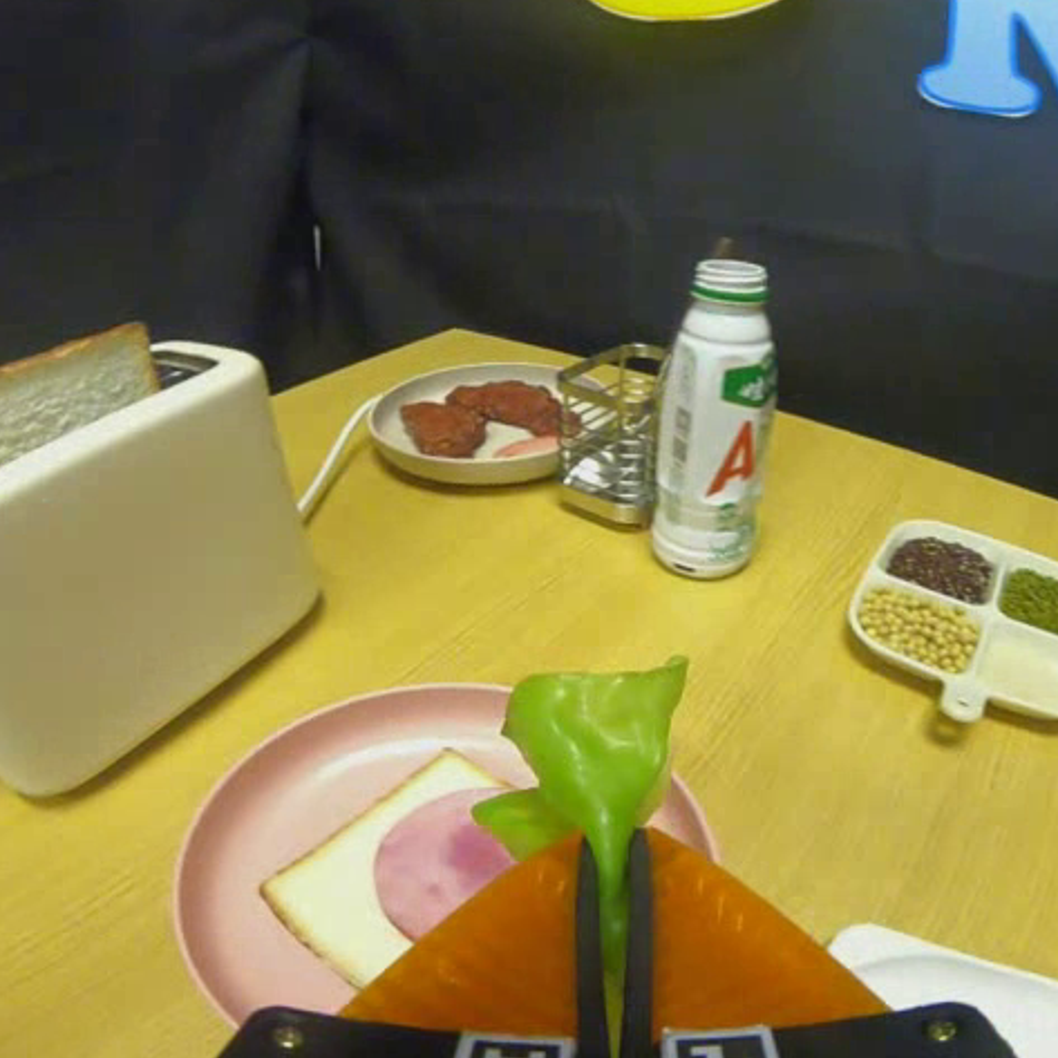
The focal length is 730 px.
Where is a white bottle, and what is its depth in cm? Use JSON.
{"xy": [723, 356], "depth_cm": 36.0}
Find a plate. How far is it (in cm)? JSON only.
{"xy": [365, 741], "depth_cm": 31.4}
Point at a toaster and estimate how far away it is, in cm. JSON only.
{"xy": [77, 580], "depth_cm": 24.8}
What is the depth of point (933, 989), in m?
0.20
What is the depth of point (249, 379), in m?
0.31
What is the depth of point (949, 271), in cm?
59.8
